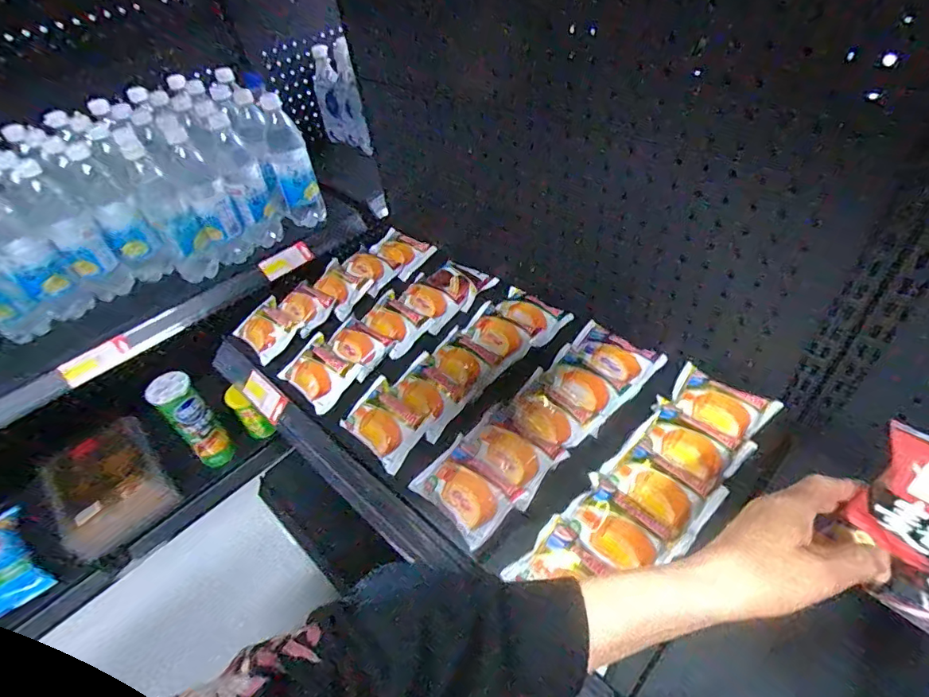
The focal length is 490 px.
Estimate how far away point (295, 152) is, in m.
0.830
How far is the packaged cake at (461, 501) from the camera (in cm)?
50.3
